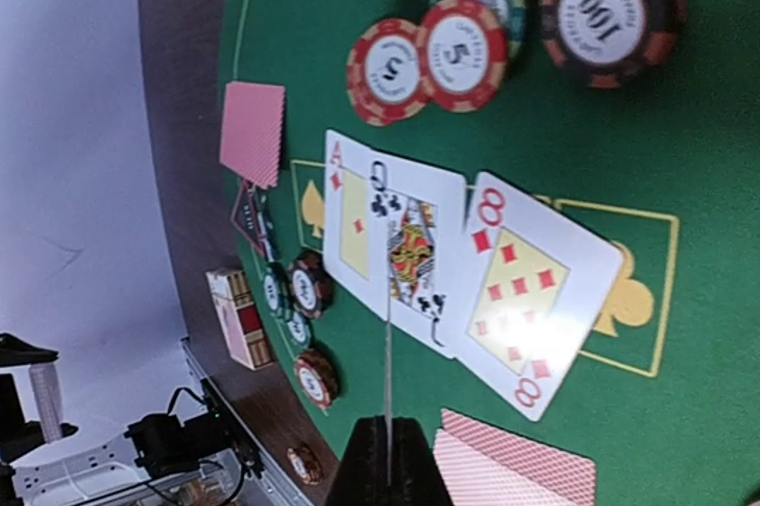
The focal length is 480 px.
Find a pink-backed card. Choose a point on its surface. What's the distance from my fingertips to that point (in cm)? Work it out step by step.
Where the fingertips would meet: pixel (386, 441), depth ≈ 9.2 cm
Pink-backed card: pixel (254, 105), depth ≈ 31.6 cm
Ahead = object depth - fingertip depth = 31.6 - 9.2 = 22.4 cm
Right of the fingertips ≈ -8.6 cm
Down from the fingertips ≈ -10.9 cm
Straight-line distance = √(ahead² + right² + down²) = √(22.4² + (-8.6)² + (-10.9)²) = 26.4 cm
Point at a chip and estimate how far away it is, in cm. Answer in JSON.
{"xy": [461, 41], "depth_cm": 15.3}
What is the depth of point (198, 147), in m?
0.456
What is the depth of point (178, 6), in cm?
44.2
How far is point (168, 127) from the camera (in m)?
0.547
